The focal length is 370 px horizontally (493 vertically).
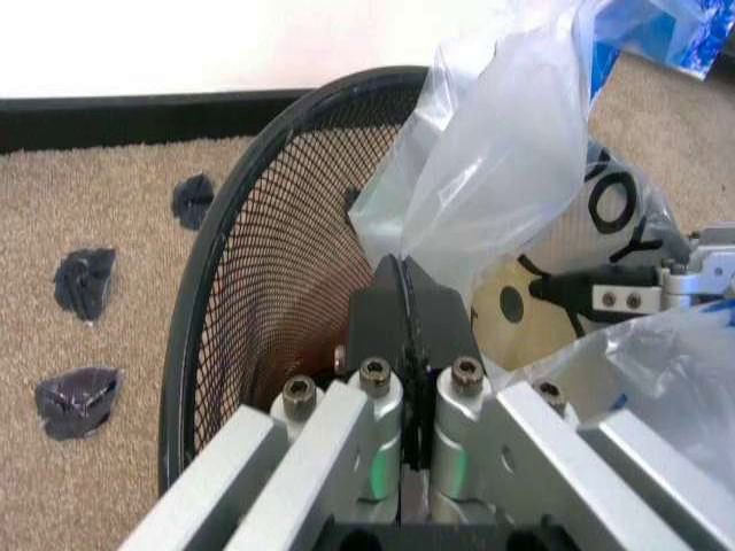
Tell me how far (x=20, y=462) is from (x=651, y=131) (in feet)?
3.14

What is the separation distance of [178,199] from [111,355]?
0.15 m

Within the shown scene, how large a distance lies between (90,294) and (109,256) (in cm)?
3.5

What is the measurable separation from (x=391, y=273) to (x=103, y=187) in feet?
1.38

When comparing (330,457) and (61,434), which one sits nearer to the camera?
(330,457)

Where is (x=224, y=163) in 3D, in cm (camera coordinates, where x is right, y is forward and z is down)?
(-17.2, 45.4, -10.7)

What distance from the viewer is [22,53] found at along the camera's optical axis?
347mm

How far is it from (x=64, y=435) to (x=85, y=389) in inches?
1.23

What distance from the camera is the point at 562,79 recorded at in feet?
0.44

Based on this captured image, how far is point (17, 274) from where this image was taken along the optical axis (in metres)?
0.36

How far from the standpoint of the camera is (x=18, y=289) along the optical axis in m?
0.36

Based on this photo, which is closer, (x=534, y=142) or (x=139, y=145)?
(x=534, y=142)

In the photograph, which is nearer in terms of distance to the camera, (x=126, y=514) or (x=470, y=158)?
(x=470, y=158)

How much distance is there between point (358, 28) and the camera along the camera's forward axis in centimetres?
43.2

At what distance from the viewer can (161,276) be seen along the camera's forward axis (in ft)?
1.28

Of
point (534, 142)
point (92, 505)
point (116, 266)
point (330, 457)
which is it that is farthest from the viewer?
point (116, 266)

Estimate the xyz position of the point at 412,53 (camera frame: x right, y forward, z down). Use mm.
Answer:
(61, 477, -219)

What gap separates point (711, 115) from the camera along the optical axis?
754mm

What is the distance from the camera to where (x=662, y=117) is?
2.346ft

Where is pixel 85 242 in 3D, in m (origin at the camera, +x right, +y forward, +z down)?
(-0.293, 0.387, -0.030)

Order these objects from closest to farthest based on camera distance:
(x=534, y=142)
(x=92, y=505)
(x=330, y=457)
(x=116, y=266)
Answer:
(x=330, y=457), (x=534, y=142), (x=92, y=505), (x=116, y=266)

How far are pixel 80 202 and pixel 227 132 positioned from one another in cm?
16.8

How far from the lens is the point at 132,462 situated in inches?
12.71
